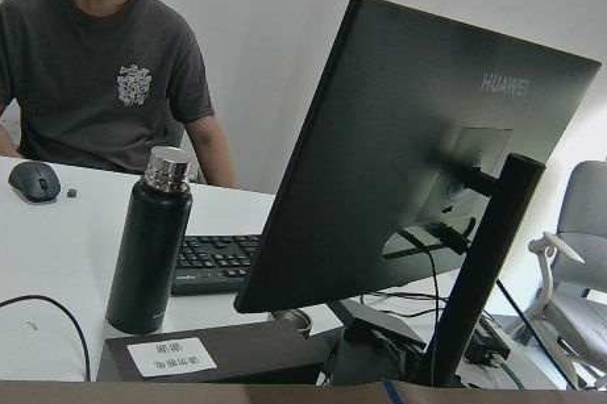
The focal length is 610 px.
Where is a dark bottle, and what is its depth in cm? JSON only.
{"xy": [152, 244], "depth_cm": 68.9}
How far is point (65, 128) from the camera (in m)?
1.400
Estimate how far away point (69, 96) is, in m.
1.389
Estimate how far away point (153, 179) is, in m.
0.675
